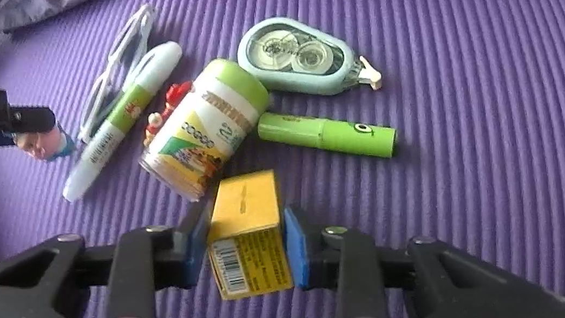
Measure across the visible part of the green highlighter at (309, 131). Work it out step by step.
Real size ≈ 7.8 cm
Edges: (258, 125), (394, 143)
Size in the image = sqrt((394 - 258)^2 + (143 - 125)^2) = 137 px
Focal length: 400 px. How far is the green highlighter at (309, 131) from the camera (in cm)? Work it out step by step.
Depth = focal length * real size / size in the image = 400 * 7.8 / 137 = 22.8 cm
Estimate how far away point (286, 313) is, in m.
0.201
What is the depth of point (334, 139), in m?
0.219
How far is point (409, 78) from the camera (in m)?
0.235
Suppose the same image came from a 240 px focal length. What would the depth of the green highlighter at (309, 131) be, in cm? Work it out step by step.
Depth = focal length * real size / size in the image = 240 * 7.8 / 137 = 13.7 cm
